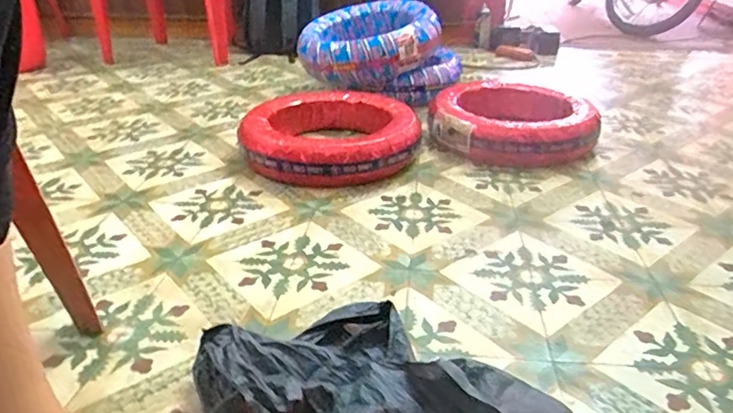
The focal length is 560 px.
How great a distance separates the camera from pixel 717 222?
105.3cm

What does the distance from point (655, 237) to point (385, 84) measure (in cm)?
84.2

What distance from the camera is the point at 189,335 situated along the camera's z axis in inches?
31.38

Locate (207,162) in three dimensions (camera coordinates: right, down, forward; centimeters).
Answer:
(-38.8, -10.7, 137.4)

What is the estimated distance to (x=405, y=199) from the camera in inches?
46.46

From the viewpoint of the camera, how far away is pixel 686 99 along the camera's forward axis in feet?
6.188

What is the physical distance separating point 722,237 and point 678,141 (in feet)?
2.079

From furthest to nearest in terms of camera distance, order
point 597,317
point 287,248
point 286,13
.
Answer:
point 286,13 → point 287,248 → point 597,317

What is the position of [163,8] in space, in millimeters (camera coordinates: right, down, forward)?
(-897, -874, 2502)

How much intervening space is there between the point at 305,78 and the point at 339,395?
5.223 feet

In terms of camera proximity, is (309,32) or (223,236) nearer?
(223,236)

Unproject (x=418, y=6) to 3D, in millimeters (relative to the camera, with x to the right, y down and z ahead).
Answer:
(164, -623, 1747)

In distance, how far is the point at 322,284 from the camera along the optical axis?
91.2 cm

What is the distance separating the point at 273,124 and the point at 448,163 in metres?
0.425

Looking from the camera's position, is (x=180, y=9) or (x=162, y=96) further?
(x=180, y=9)

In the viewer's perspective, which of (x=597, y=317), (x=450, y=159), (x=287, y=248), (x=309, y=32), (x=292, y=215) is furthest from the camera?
(x=309, y=32)

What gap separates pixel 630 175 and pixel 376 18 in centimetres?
97.0

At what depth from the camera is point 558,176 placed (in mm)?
1244

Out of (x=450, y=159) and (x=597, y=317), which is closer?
(x=597, y=317)

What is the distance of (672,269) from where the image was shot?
0.925 m

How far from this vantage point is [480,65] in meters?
2.248

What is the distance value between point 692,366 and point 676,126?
46.30 inches

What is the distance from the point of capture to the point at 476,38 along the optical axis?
8.296 ft
